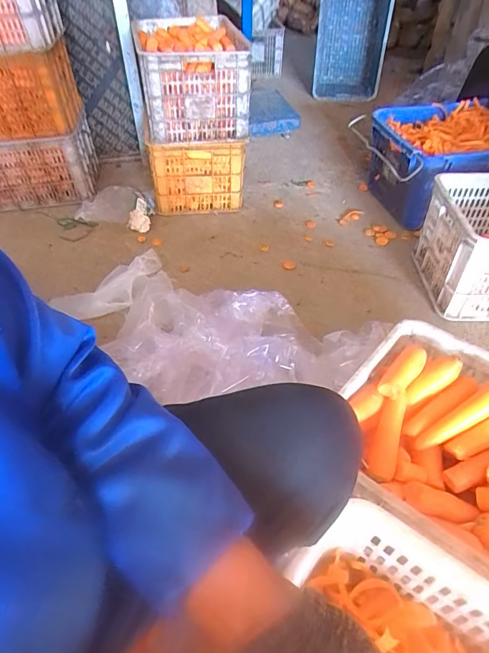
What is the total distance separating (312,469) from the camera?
1.339 ft

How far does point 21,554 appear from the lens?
22.0 centimetres

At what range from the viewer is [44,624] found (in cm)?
23.9

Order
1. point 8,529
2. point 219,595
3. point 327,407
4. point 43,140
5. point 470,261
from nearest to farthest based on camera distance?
1. point 8,529
2. point 219,595
3. point 327,407
4. point 470,261
5. point 43,140

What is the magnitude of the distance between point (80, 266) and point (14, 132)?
56.2 cm

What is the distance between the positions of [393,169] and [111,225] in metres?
1.06

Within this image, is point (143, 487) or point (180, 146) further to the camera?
point (180, 146)

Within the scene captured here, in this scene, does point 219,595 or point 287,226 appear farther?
point 287,226

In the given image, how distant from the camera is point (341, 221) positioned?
5.080ft

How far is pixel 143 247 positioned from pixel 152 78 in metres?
0.55

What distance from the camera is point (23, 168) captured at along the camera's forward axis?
161.2 cm

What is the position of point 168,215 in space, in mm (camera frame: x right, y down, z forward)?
(-297, -435, 1642)

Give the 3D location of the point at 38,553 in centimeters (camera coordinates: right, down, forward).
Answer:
(-11.3, 12.4, 22.9)

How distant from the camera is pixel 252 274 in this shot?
4.617 feet

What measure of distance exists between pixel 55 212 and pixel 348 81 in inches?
71.11

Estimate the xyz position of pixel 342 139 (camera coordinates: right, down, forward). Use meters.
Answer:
(0.464, -0.886, 1.985)

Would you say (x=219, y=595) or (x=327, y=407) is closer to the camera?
(x=219, y=595)

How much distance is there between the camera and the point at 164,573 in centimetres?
29.5

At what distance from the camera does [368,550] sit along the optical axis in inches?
22.44

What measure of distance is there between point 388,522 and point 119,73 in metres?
2.06

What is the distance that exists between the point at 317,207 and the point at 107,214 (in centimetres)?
83.8

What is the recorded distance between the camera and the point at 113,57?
1.86 meters

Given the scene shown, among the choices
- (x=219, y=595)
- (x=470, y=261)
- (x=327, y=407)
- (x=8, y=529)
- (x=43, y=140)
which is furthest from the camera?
(x=43, y=140)
